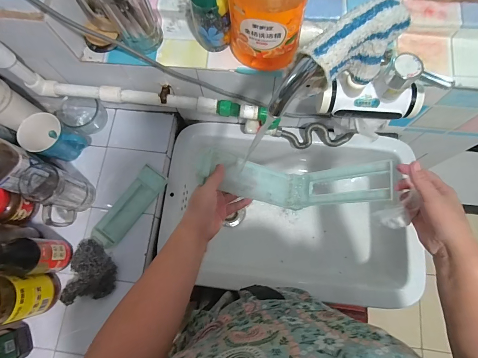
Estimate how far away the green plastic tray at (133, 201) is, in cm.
64.7
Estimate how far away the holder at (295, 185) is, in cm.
47.7
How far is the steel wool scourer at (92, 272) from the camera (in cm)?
59.7
